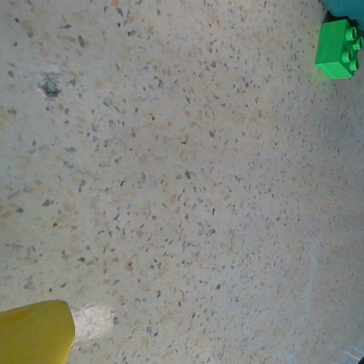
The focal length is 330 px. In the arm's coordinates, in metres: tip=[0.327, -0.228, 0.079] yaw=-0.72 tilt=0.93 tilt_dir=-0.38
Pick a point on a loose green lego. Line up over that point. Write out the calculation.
Loose green lego: pixel (340, 49)
Spot straight below the gripper: (104, 262)
Gap right in the picture ~ 0.180 m
Gap up in the picture ~ 0.112 m
Picture right, in the arm's axes = (cos(yaw), sin(yaw)) = (cos(-0.72), sin(-0.72)) = (0.752, -0.659)
Picture up, in the arm's axes = (-sin(yaw), cos(yaw)) = (0.659, 0.752)
Move = gap right * picture right + gap up * picture up = 0.180 * (0.752, -0.659) + 0.112 * (0.659, 0.752) = (0.209, -0.034) m
Goal = tip + move = (0.327, -0.228) + (0.209, -0.034) = (0.536, -0.262) m
Length of the move = sqrt(0.209**2 + (-0.034)**2) = 0.212 m
Lined up before moving (within 0.02 m)? 0.212 >= 0.02, so no
